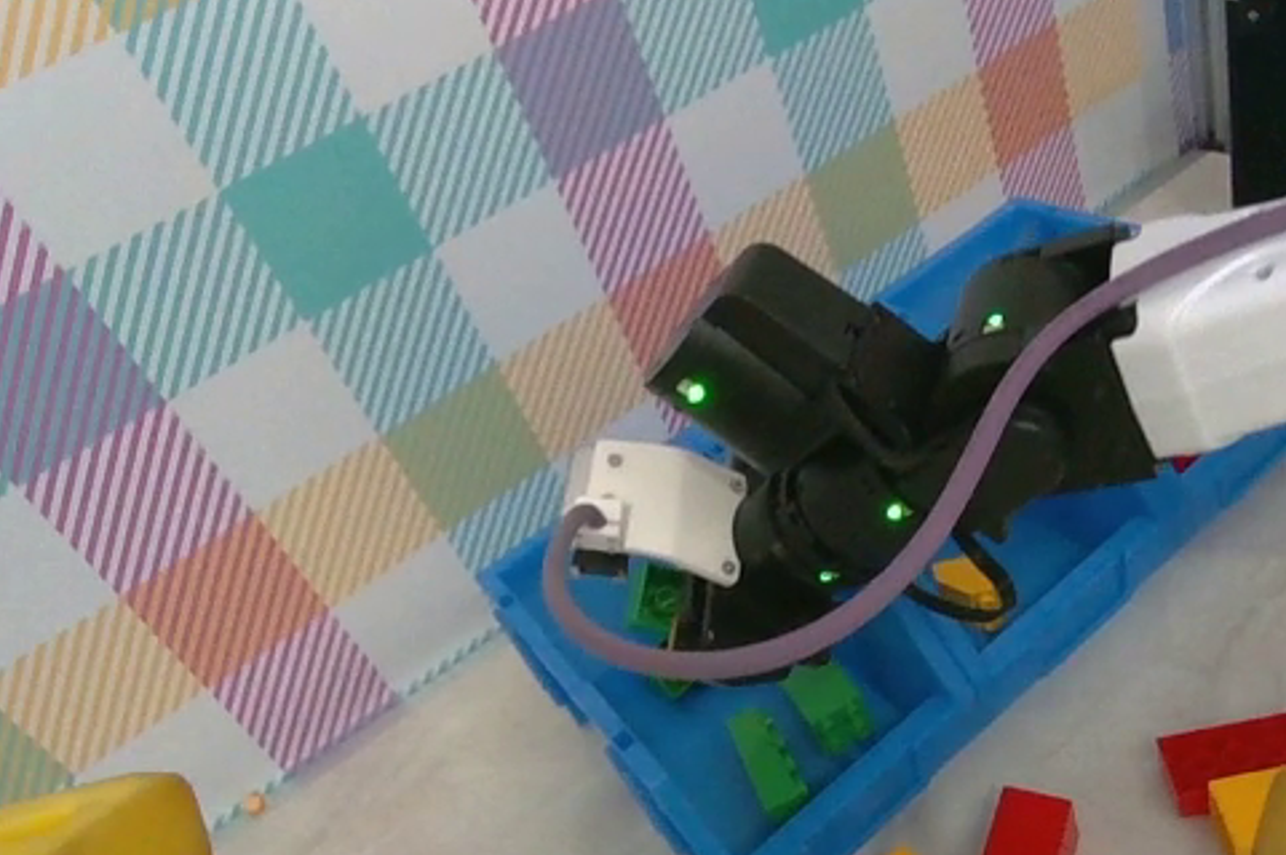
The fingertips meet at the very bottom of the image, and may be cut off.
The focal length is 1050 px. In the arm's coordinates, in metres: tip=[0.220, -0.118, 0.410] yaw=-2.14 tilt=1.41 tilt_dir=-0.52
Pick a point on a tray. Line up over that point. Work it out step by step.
Tray: at (683, 818)
Spot straight below the gripper: below the picture
Gap right in the picture: about -0.116 m
Gap up in the picture: about 0.224 m
Picture right, in the arm's axes = (cos(yaw), sin(yaw)) = (cos(-2.14), sin(-2.14)) = (-0.539, -0.842)
Picture up, in the arm's axes = (-sin(yaw), cos(yaw)) = (0.842, -0.539)
Move = gap right * picture right + gap up * picture up = -0.116 * (-0.539, -0.842) + 0.224 * (0.842, -0.539) = (0.251, -0.023) m
Target = tip + move = (0.220, -0.118) + (0.251, -0.023) = (0.471, -0.141) m
Length of the move = sqrt(0.251^2 + (-0.023)^2) = 0.252 m
Lined up to begin with (within 0.02 m)? 0.252 >= 0.02, so no
